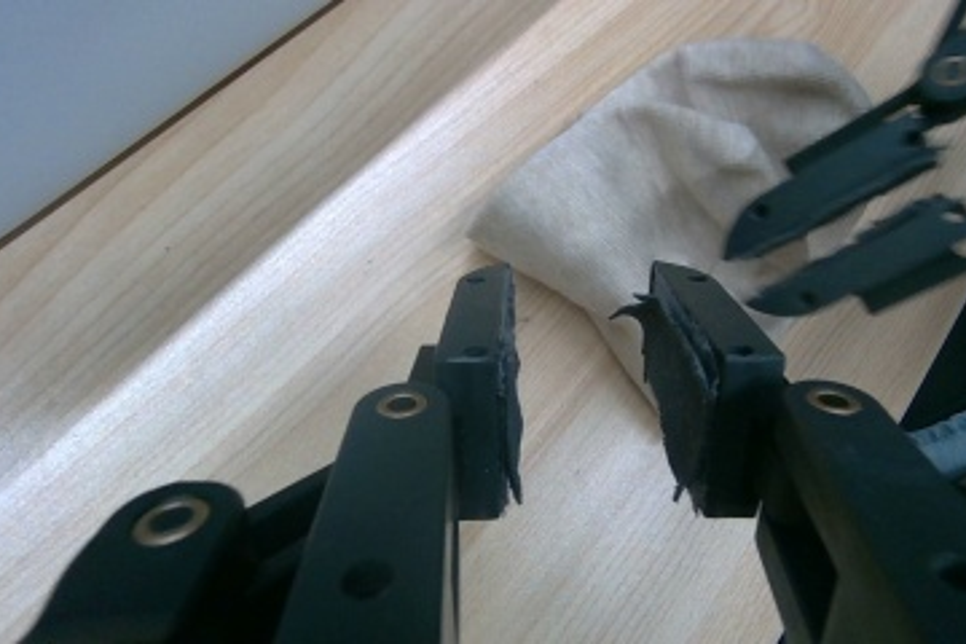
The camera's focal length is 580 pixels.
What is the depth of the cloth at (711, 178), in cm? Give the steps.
Physical size ≈ 10.2 cm
Endpoints: (568, 294), (844, 73)
Size in the image = √((844 − 568)² + (294 − 73)²) = 354 px
Depth = focal length × physical size / size in the image = 580 × 10.2 / 354 = 16.7 cm
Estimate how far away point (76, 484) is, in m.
0.134
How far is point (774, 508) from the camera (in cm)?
7.7
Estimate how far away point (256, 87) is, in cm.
16.7
